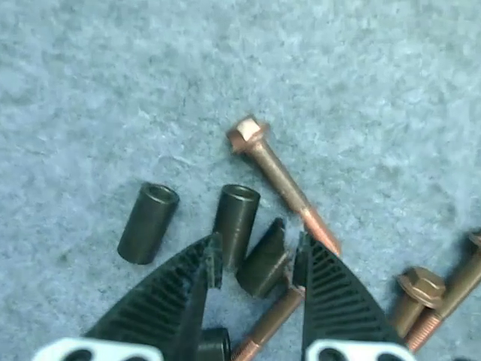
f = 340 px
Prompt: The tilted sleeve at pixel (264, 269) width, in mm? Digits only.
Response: 17

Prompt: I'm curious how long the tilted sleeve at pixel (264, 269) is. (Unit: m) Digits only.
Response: 0.030

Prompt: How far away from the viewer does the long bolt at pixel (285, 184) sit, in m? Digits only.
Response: 0.147

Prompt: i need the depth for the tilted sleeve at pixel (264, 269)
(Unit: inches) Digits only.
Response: 6.0

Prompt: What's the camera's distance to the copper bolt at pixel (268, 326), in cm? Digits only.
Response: 16.4

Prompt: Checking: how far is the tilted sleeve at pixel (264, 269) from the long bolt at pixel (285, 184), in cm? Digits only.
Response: 3.9

